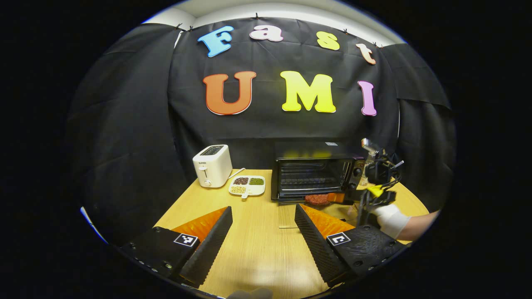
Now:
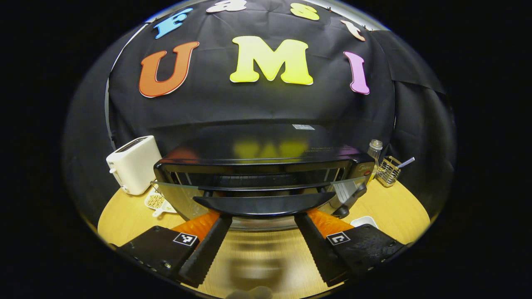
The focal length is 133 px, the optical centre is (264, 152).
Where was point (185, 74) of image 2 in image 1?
[249, 100]
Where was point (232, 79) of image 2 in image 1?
[283, 108]
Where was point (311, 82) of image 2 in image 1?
[334, 110]
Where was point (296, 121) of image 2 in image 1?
[325, 139]
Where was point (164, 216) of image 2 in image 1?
[247, 198]
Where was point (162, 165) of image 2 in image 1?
[278, 160]
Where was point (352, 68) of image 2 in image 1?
[363, 95]
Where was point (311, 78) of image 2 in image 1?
[335, 107]
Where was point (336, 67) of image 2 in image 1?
[351, 96]
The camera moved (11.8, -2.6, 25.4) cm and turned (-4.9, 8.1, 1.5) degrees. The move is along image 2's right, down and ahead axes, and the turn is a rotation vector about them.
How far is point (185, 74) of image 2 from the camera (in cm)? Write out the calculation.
Match in image 1: (249, 100)
Lens distortion: too large to triangulate
Depth ≈ 35.5 cm
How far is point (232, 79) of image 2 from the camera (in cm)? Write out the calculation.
Match in image 1: (283, 108)
Lens distortion: too large to triangulate
Depth ≈ 40.5 cm
